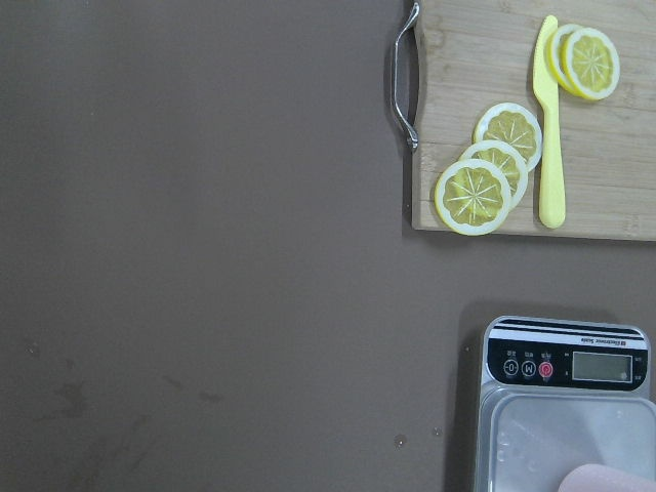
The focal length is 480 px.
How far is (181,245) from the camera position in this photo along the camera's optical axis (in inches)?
13.25

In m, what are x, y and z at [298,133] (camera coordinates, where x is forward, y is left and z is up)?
(0.358, 0.022, 0.086)

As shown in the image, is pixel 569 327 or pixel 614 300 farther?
pixel 614 300

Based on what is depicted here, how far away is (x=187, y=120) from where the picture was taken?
0.342 m

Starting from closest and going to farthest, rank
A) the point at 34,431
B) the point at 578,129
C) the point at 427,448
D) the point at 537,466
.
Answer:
the point at 34,431, the point at 537,466, the point at 427,448, the point at 578,129

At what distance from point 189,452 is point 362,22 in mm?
343

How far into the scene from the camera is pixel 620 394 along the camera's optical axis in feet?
1.191

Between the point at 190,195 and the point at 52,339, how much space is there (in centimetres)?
13.2

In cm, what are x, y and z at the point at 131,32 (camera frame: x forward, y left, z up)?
(33.9, 14.0, 15.4)

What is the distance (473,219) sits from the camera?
1.163 ft

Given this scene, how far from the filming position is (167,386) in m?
0.329

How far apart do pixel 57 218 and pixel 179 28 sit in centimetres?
16.0

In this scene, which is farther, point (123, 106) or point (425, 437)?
point (425, 437)

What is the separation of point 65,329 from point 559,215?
36.7 centimetres

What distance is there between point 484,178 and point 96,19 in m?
0.300

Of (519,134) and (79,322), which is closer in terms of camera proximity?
(79,322)

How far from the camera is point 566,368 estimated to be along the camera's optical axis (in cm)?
36.4

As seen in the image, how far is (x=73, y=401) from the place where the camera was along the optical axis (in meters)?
0.317

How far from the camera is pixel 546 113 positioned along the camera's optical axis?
373 millimetres

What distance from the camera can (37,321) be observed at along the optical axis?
0.316 m

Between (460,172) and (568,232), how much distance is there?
4.14 inches

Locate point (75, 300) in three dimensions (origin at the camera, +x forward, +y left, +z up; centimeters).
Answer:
(32.1, 17.1, -3.5)

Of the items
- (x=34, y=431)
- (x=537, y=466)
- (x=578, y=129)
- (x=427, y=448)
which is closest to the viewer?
(x=34, y=431)
